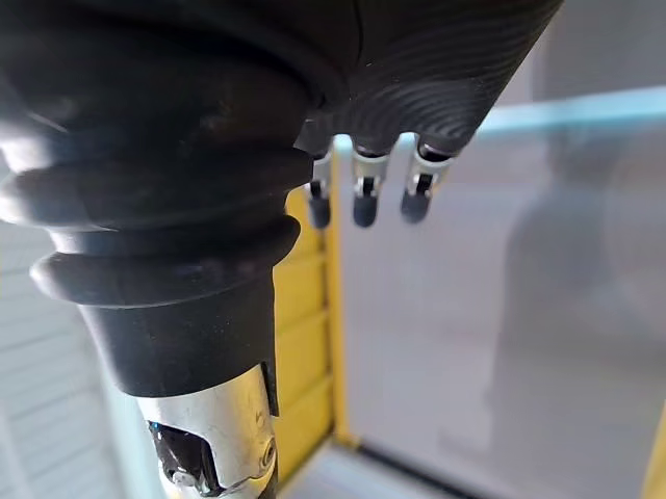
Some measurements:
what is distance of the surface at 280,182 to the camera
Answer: The surface at 280,182 sits about 6.6 cm away.
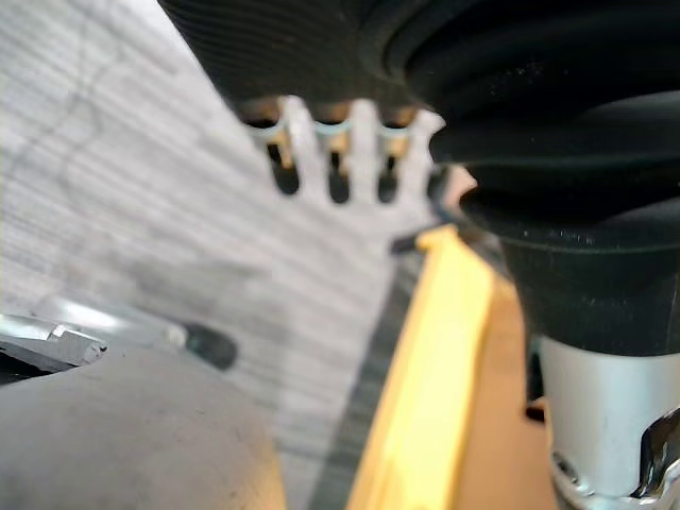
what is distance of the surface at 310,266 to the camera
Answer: The surface at 310,266 sits about 67.1 cm away.
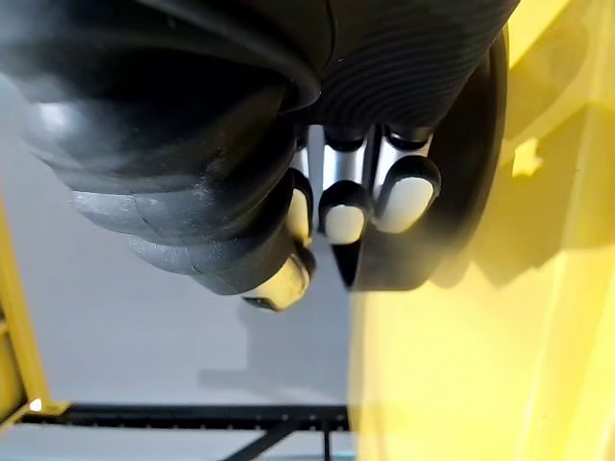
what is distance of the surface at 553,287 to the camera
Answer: The surface at 553,287 sits about 12.1 cm away.
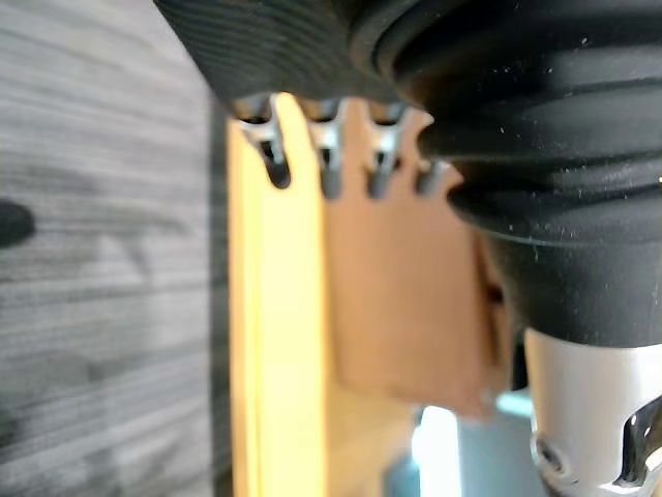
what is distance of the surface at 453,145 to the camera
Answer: The surface at 453,145 sits about 6.0 cm away.
